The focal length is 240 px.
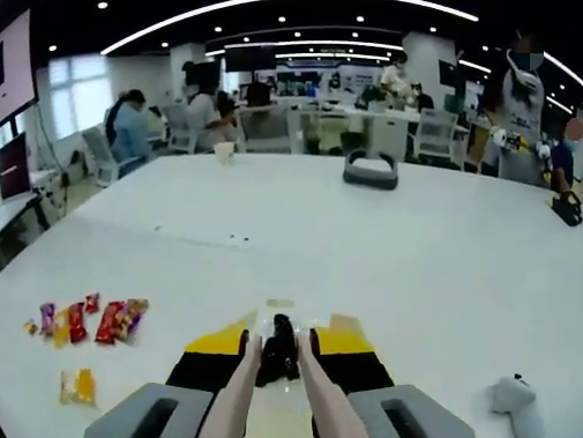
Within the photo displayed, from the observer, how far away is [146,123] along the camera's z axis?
5.303 ft

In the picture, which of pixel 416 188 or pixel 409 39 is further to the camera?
pixel 409 39

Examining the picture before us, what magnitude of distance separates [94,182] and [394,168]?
4.691m

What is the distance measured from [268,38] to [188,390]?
21.984ft

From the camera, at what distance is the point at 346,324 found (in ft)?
0.901

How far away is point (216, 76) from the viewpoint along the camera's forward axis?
10.518ft

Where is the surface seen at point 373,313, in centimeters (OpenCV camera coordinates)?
(11.7, 13.4, 31.7)

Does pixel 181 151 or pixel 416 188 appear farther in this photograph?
pixel 181 151

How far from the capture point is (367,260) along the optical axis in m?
0.416

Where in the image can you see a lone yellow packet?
(77, 386)

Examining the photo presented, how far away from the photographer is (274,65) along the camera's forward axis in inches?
98.75

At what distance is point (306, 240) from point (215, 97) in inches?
85.12

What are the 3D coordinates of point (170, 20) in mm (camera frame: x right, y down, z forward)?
(-2036, -3434, 2779)

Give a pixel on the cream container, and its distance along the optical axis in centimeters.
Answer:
(277, 307), 30.0 centimeters

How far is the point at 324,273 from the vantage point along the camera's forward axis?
394 mm

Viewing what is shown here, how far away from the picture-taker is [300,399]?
0.210 meters

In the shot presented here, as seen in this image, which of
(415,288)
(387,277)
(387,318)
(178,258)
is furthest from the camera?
(178,258)

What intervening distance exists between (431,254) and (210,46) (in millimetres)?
6820

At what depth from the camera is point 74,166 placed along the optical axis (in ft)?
10.824
